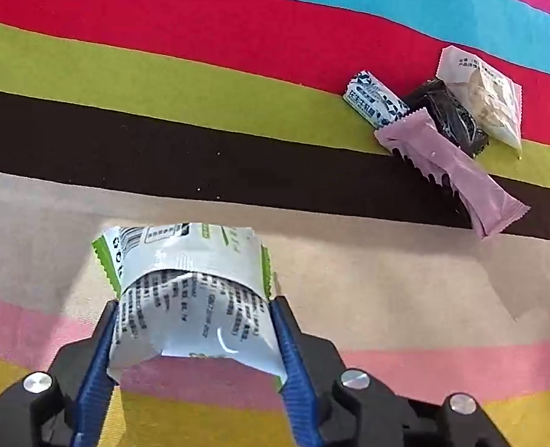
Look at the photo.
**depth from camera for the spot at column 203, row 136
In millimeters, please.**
about 177 mm

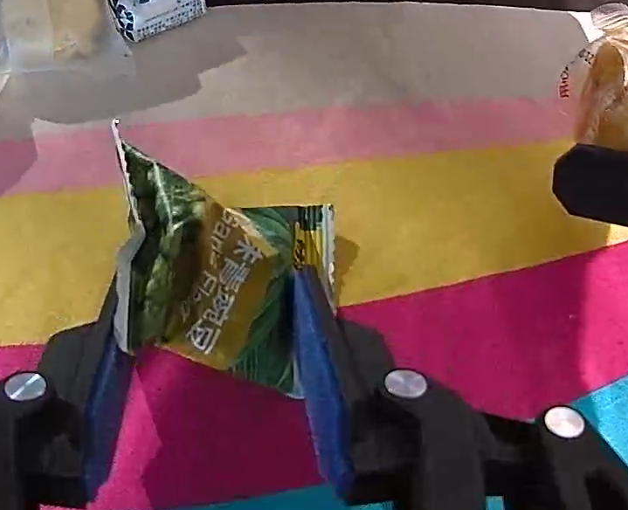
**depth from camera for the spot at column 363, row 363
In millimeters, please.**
about 92 mm

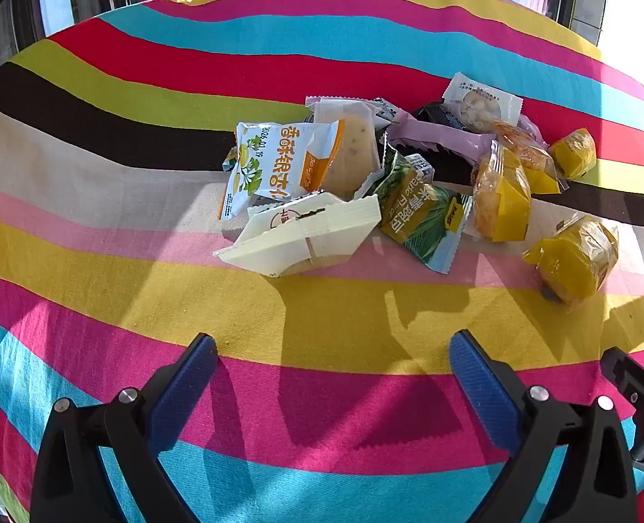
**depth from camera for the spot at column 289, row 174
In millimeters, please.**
about 135 mm

